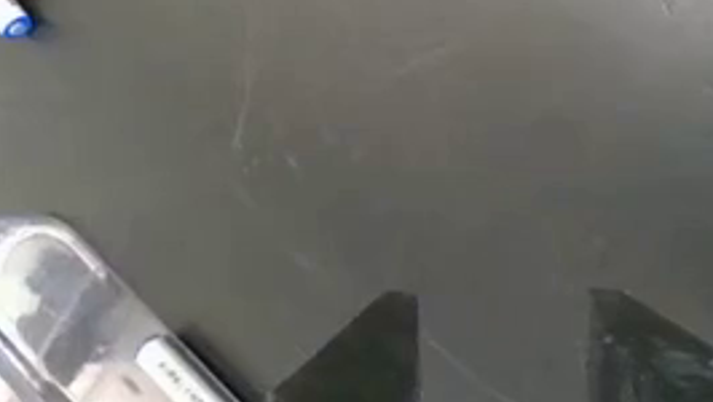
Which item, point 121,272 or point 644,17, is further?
point 121,272

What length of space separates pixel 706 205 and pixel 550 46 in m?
0.056

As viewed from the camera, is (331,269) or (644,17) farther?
(331,269)

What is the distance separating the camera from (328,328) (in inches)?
10.25

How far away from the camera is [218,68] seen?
27.0 cm

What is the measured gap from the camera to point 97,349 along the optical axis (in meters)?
0.284

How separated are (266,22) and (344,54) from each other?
0.028 m

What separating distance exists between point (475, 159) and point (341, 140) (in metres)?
0.041

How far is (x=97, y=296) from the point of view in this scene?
0.291 m

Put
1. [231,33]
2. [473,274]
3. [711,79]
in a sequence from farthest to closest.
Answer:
1. [231,33]
2. [473,274]
3. [711,79]

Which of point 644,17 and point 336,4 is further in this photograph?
point 336,4

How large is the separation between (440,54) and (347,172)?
44mm

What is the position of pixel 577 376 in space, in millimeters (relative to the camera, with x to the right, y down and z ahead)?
(59, 46, 228)

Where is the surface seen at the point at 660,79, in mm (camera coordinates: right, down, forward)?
(76, -30, 212)

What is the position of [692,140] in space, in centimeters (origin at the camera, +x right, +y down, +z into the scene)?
(8.3, -1.5, 21.0)

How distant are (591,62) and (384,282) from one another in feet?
0.277

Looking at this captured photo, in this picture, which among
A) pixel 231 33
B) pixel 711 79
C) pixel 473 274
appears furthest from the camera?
pixel 231 33

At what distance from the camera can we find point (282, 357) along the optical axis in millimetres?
268

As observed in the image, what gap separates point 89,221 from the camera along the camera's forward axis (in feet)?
0.975

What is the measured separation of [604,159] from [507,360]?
61 millimetres

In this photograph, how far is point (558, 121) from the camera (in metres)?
0.224

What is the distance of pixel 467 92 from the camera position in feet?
0.771

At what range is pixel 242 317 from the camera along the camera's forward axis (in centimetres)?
27.3
